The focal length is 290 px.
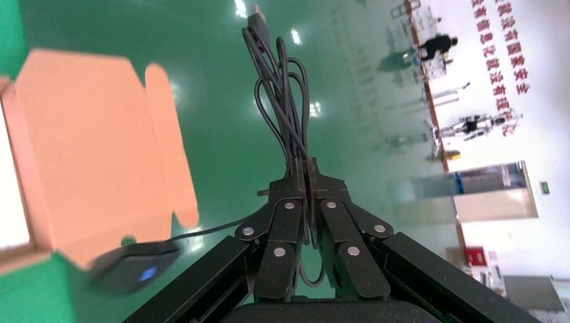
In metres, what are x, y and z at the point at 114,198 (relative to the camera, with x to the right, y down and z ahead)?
(-0.263, 0.051, 0.444)

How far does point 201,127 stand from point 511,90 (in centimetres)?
567.3

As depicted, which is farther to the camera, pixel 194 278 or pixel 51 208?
pixel 51 208

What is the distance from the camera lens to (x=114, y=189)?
0.447 metres

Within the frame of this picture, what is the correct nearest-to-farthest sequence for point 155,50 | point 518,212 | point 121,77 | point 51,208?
point 51,208
point 121,77
point 155,50
point 518,212

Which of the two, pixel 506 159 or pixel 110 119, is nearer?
pixel 110 119

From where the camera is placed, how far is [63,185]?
40.1 centimetres

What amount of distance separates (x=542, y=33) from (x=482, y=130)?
1631mm

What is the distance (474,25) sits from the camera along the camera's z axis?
498.5cm

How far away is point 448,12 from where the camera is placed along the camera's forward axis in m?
5.207

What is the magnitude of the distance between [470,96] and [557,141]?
1.387m

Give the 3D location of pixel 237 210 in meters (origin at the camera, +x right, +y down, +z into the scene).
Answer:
(-0.120, 0.111, 0.714)

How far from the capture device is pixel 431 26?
5.355 m

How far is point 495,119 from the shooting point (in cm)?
482.1

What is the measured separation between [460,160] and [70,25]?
574.1cm

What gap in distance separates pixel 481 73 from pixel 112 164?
594.2 cm

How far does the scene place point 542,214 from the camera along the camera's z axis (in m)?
4.496

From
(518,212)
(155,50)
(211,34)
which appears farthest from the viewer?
(518,212)

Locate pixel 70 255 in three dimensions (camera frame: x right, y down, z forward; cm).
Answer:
(-29.5, 12.3, 39.5)

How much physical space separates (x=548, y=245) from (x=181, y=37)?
5899 mm

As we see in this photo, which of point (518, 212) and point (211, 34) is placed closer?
point (211, 34)

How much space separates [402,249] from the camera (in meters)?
0.091

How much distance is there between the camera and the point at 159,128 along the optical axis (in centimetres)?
52.3
